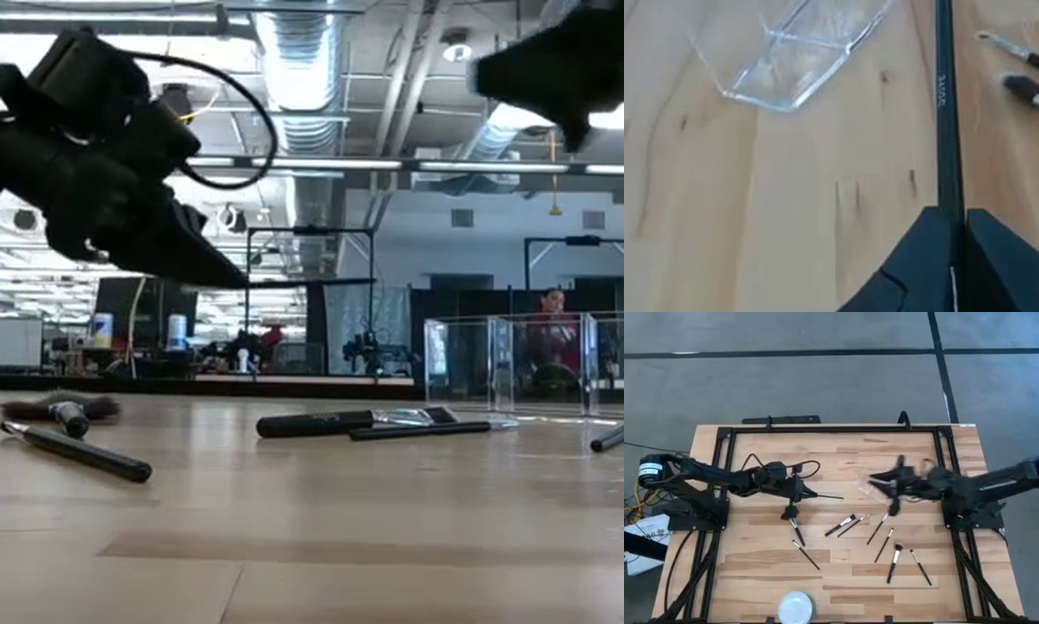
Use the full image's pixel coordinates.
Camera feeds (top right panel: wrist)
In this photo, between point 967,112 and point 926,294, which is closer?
point 926,294

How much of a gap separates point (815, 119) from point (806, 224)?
0.223ft

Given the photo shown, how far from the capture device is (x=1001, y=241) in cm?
8.4

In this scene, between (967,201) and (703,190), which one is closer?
(967,201)

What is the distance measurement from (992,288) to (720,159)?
0.723ft

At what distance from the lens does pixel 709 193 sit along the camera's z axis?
0.868 feet

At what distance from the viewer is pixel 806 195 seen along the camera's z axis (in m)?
0.25

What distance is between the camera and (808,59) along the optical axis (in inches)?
12.42

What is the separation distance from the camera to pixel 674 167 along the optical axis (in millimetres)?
284

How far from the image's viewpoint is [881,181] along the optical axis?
241 mm

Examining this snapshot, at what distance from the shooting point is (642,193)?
27.6 centimetres

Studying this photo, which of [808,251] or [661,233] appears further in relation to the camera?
[661,233]

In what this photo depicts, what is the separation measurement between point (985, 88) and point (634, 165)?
19.7cm

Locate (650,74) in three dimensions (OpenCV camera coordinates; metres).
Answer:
(-0.115, -0.053, 0.346)

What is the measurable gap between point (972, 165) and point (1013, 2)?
0.14 meters

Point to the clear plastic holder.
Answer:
[808,26]

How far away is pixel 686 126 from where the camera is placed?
30.3cm

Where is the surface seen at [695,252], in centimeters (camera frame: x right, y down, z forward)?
(-6.1, 4.4, 24.3)
